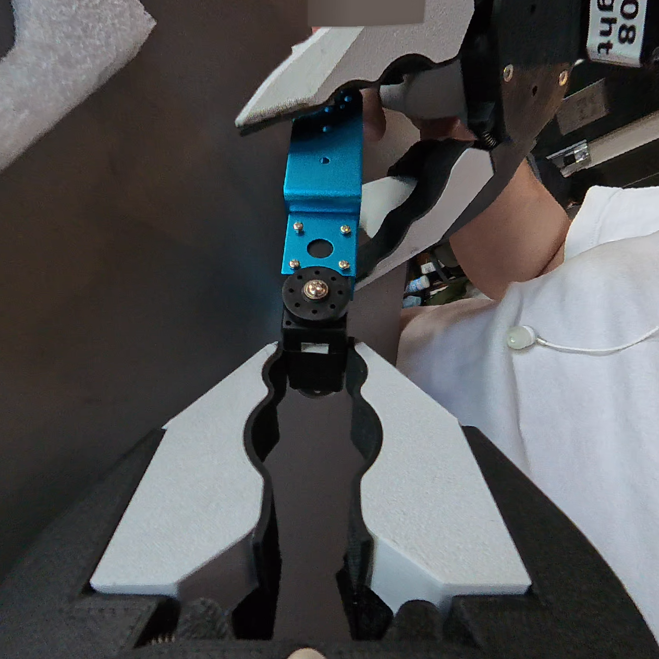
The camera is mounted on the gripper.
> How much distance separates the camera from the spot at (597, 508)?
Maybe 6.7 inches.
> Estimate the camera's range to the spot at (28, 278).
4.0 inches.
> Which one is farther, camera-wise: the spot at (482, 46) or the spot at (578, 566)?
the spot at (482, 46)
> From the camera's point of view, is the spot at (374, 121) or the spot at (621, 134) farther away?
The spot at (621, 134) is deeper.
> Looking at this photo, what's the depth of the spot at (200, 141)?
6.7 inches or so.
